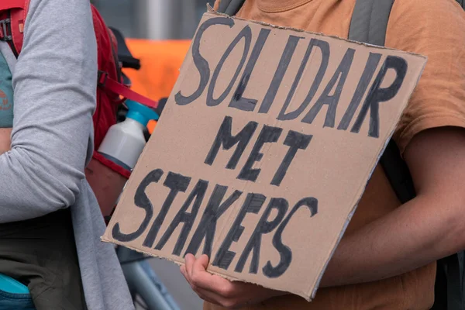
**Question:** 0.1 ft wide hole, the white plastic bottle pass or not
**Answer:** no

**Question:** What's the camera depth reading for the bottle cap? Measure in feet. Round it. Tell me briefly.
**Answer:** Maybe 8 ft.

